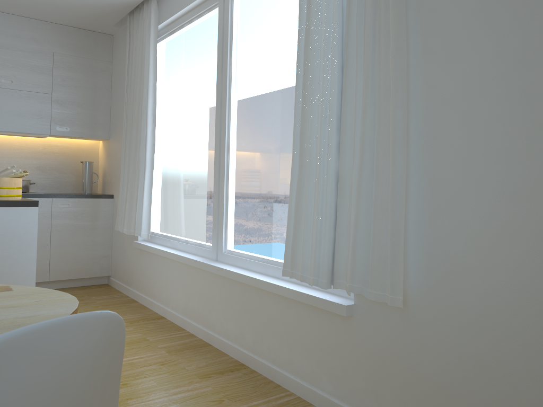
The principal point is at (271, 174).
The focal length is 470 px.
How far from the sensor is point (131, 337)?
325 centimetres

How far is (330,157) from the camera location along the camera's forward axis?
2123 mm

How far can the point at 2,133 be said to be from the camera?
4.72m

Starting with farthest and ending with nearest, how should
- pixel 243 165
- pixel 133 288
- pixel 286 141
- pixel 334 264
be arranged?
pixel 133 288 > pixel 243 165 > pixel 286 141 > pixel 334 264

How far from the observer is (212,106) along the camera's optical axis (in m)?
3.46

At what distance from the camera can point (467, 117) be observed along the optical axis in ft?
5.61

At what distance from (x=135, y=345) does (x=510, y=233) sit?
2468 mm

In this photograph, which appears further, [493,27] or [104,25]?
[104,25]

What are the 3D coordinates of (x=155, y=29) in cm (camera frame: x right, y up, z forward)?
(-102, 126, 410)

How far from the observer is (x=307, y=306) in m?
2.39

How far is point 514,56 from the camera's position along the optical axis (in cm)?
158

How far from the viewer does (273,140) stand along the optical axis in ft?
9.30

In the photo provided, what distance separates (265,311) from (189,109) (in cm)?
183

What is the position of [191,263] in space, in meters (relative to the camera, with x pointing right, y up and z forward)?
(-0.57, -0.64, 3.34)

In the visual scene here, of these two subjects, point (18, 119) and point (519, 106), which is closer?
point (519, 106)

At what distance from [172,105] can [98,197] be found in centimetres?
149

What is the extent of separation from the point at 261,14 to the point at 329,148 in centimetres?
129

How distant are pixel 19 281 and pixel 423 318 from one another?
92.2 inches

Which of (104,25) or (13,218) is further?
(104,25)

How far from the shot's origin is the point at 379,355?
200 cm

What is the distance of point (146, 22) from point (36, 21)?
1.39 m

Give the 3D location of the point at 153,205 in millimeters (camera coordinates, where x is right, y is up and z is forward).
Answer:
(-1083, -289, 4310)

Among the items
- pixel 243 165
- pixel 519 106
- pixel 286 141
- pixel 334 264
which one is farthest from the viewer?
pixel 243 165
